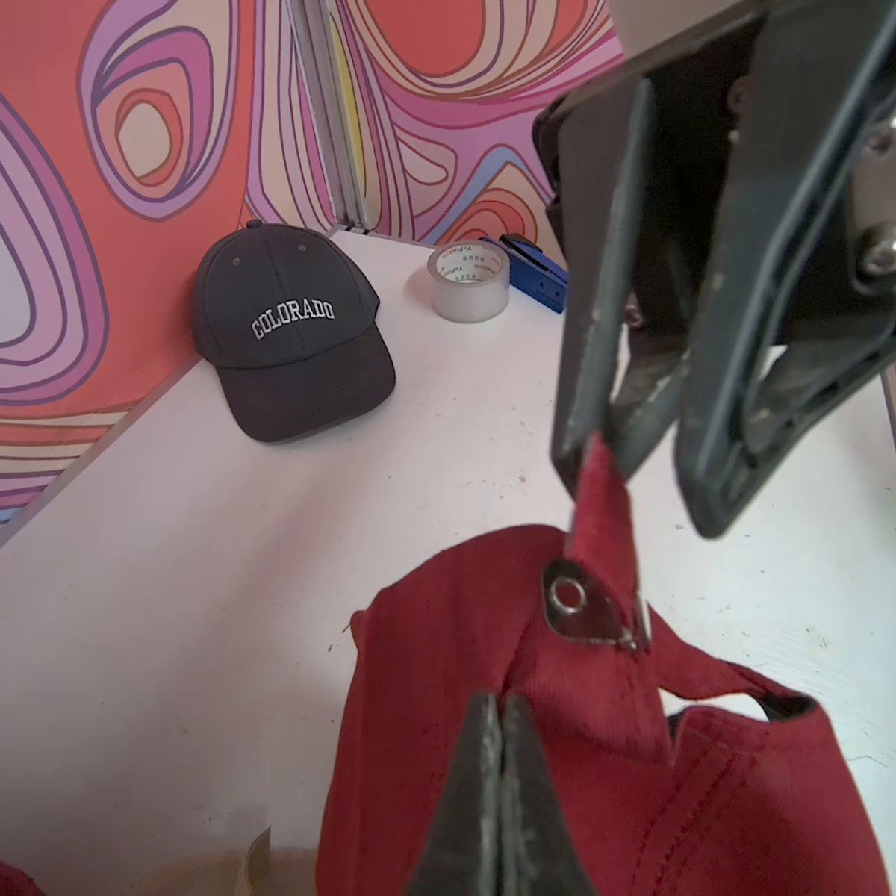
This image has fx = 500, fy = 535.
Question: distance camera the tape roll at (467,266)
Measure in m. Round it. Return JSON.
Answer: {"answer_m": 0.62}

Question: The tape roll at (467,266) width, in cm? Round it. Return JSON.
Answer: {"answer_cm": 9}

